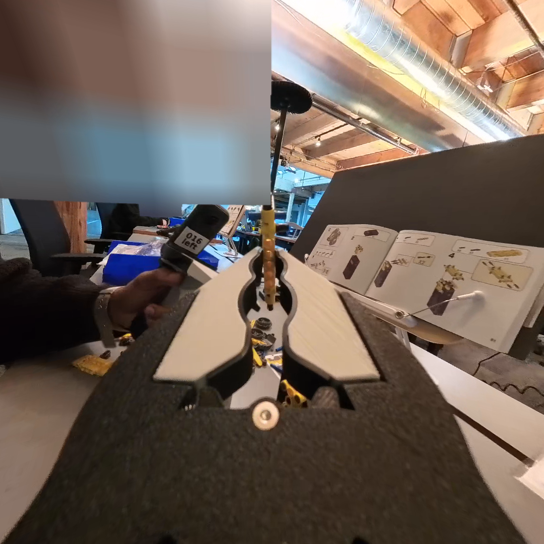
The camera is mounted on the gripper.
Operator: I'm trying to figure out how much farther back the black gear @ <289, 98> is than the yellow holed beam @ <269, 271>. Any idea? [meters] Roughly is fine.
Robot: The black gear @ <289, 98> is 1.58 m farther back.
